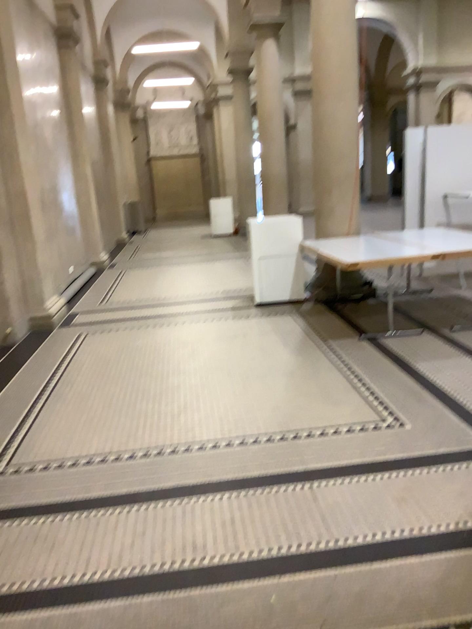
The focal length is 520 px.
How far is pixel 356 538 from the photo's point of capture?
2230 millimetres

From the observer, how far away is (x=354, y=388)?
3.83 m

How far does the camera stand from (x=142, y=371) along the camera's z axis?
14.7ft

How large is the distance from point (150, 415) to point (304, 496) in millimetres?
1414

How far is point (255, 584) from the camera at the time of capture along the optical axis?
2.01 m

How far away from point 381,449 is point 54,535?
1.74m

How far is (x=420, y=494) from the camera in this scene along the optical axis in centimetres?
252

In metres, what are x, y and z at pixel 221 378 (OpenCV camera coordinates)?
(-0.11, 0.57, 4.20)

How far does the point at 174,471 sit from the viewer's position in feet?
9.42

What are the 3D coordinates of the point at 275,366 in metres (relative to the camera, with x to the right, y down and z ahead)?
(0.34, 0.49, 4.41)

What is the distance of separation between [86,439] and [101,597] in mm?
1404

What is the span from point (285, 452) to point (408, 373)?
4.93 feet

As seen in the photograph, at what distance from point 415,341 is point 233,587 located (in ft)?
10.7

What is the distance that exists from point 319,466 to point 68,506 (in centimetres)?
130

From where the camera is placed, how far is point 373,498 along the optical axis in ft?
8.22

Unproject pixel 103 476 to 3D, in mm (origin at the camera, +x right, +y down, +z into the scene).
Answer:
(-721, 926, 2867)

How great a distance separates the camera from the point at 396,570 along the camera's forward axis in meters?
2.04

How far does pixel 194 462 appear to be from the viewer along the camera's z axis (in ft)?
9.71
